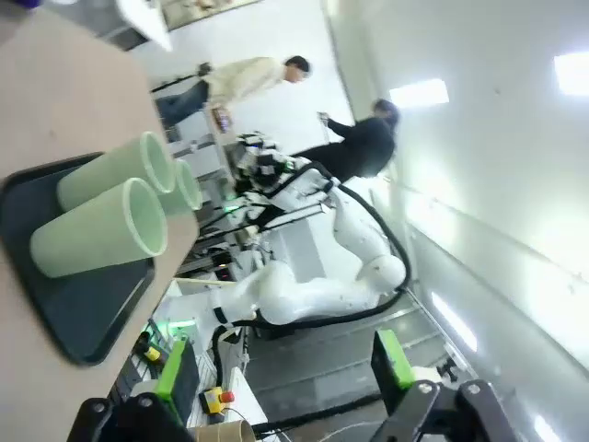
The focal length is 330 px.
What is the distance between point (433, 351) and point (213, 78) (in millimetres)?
3475

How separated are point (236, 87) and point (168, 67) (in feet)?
3.35

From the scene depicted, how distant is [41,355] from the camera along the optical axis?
277 mm

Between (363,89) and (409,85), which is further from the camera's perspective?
(363,89)

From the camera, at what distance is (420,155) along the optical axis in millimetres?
3165

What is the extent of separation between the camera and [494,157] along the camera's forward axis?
2003 mm

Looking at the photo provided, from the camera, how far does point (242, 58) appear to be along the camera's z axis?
308.6 centimetres

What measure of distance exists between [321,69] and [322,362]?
328.8cm

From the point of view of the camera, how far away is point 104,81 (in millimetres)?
614

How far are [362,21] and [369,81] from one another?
73.2 cm

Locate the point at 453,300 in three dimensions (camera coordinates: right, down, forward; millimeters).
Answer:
(1737, 787, 3209)

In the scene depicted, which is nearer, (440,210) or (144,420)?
(144,420)

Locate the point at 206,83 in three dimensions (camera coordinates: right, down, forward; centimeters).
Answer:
(-67.7, -116.2, 248.6)

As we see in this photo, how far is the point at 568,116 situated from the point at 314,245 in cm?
193.9

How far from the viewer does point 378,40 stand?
3050 millimetres

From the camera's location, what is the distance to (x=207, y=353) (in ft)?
3.69

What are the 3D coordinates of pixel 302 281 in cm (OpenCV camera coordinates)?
(9.3, 41.4, 250.6)

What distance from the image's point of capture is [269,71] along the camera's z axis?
2.59 meters

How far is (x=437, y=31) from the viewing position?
2078mm

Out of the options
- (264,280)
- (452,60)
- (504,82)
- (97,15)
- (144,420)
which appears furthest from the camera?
(97,15)

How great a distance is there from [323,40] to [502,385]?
3.91m

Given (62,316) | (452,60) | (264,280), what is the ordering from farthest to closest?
(452,60)
(264,280)
(62,316)

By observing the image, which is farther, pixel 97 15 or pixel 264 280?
pixel 97 15
